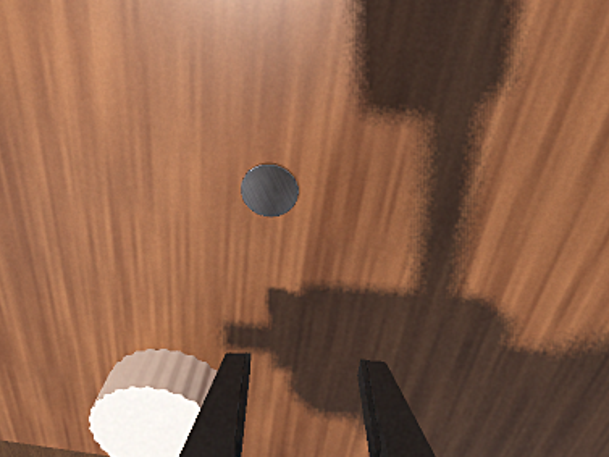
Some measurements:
Operator: depth of the coin at 270,189
(Unit: cm)
Robot: Close to 15.9 centimeters.
Operator: Which one is farther, camera-wise: the cap at 151,407 or pixel 186,183?
Robot: The cap at 151,407 is further.
Operator: Would pixel 535,255 be more than 30 centimeters from the camera in this shot?
Robot: Nope
Operator: Guess how far pixel 121,404 is from the lens. (Unit: cm)
Robot: Its depth is about 18.9 centimeters.
Operator: Is pixel 443,338 farther from the camera than pixel 168,112, or is it the other way around?
Robot: That would be pixel 443,338.
Operator: How far is pixel 123,278 from me, looking through this camera in cm?
Robot: 18.3 centimeters from the camera.
Operator: Between the cap at 151,407 and the coin at 270,189, what's the distance in cm?
Robot: The distance is about 10.6 centimeters.
Operator: is pixel 470,297 further away than 12 centimeters from cam
Robot: Yep
